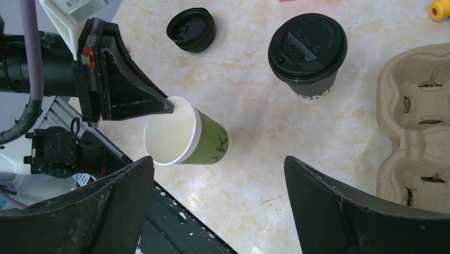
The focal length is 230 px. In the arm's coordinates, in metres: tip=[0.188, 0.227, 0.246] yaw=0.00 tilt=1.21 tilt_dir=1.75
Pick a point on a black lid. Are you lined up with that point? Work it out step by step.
Black lid: at (308, 42)
Spot straight below the gripper: (287, 182)
Gap right in the picture ≈ 0.060 m
Gap up in the picture ≈ 0.149 m
Picture right, in the arm's axes = (cos(yaw), sin(yaw)) = (cos(0.00), sin(0.00)) = (1.000, 0.000)
Picture up, in the arm's axes = (-sin(yaw), cos(yaw)) = (0.000, 1.000)
Move = gap right × picture right + gap up × picture up = 0.060 × (1.000, 0.000) + 0.149 × (0.000, 1.000) = (0.060, 0.149) m
Target = tip + move = (0.188, 0.227) + (0.060, 0.149) = (0.248, 0.376) m
Distance to move = √(0.060² + 0.149²) = 0.161 m
Lined up (within 0.02 m)? 0.161 ≥ 0.02, so no
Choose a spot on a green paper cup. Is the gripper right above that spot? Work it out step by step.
Green paper cup: at (196, 145)
Spot straight below the gripper: (287, 182)
Gap right in the picture ≈ -0.077 m
Gap up in the picture ≈ 0.036 m
Picture right, in the arm's axes = (cos(yaw), sin(yaw)) = (cos(0.00), sin(0.00)) = (1.000, 0.000)
Picture up, in the arm's axes = (-sin(yaw), cos(yaw)) = (0.000, 1.000)
Move = gap right × picture right + gap up × picture up = -0.077 × (1.000, 0.000) + 0.036 × (0.000, 1.000) = (-0.077, 0.036) m
Target = tip + move = (0.188, 0.227) + (-0.077, 0.036) = (0.111, 0.263) m
Distance to move = √((-0.077)² + 0.036²) = 0.085 m
Lined up (within 0.02 m)? 0.085 ≥ 0.02, so no
